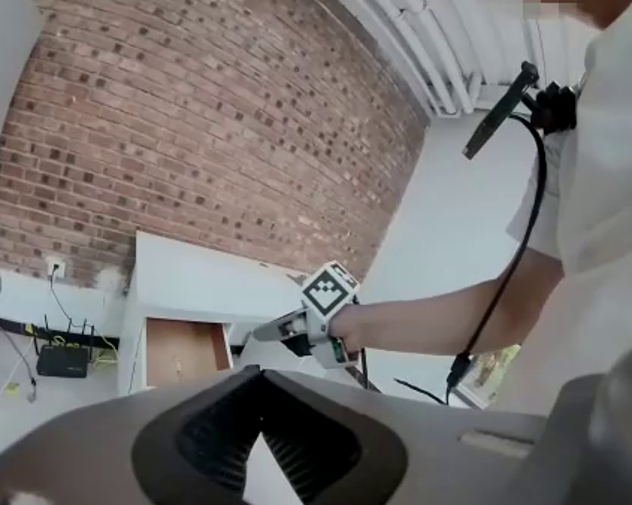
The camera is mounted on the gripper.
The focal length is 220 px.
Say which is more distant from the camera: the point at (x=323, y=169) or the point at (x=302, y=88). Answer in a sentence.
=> Between the point at (x=323, y=169) and the point at (x=302, y=88), the greater distance from the camera belongs to the point at (x=323, y=169).
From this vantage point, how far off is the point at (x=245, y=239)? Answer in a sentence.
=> The distance between the lens and the point at (x=245, y=239) is 129 cm.
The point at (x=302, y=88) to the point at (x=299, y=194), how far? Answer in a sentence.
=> The vector from the point at (x=302, y=88) to the point at (x=299, y=194) has a length of 64 cm.
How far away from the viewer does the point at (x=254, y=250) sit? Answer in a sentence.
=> The range from the camera to the point at (x=254, y=250) is 136 cm.
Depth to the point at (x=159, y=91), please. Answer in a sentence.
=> In camera coordinates, the point at (x=159, y=91) has a depth of 72 cm.
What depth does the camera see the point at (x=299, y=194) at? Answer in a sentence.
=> Seen from the camera, the point at (x=299, y=194) lies at a depth of 143 cm.
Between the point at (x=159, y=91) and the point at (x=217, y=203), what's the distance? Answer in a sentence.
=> The estimated distance from the point at (x=217, y=203) to the point at (x=159, y=91) is 62 cm.
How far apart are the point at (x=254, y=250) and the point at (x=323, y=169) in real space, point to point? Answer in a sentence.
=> Measured in 3D, the distance from the point at (x=254, y=250) to the point at (x=323, y=169) is 70 cm.
